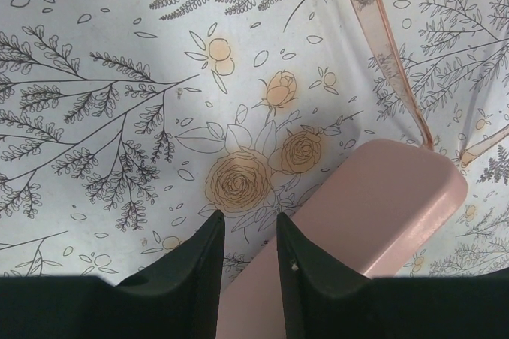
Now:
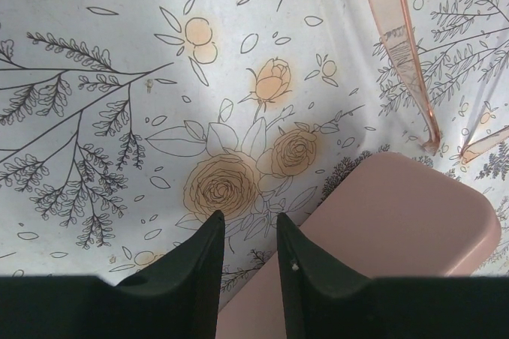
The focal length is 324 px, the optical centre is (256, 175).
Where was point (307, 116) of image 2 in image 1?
[312, 120]
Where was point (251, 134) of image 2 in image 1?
[263, 135]
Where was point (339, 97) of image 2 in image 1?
[340, 103]
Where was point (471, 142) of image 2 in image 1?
[468, 147]
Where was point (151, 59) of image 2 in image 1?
[181, 72]
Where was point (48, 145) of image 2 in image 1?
[99, 141]
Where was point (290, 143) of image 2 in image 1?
[297, 144]
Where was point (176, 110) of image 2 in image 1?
[201, 113]
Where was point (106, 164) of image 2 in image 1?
[143, 158]
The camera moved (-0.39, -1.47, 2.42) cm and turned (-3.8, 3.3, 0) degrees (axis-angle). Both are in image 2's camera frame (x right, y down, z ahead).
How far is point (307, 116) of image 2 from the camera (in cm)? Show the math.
In image 1: (312, 120)
Lens distortion: small
With the camera's turn undone = (312, 120) rotated by (3.8, -3.3, 0) degrees = (294, 98)
Shift in y = 98 - 116 = -18 px
Pixels from centre = 98 - 175 = -77 px
Depth = (focal length * move down - pixels from centre * move ahead) / shift = (324 * (-1.47) - (-77) * 2.42) / (-18) = (-476.28 - (-186.34)) / (-18) = -289.94 / (-18) = 16.1 cm
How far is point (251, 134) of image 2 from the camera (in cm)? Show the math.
In image 1: (263, 135)
Lens distortion: small
With the camera's turn undone = (263, 135) rotated by (3.8, -3.3, 0) degrees = (244, 113)
Shift in y = 113 - 134 = -21 px
Pixels from centre = 113 - 175 = -62 px
Depth = (focal length * move down - pixels from centre * move ahead) / shift = (324 * (-1.47) - (-62) * 2.42) / (-21) = (-476.28 - (-150.04)) / (-21) = -326.24 / (-21) = 15.5 cm
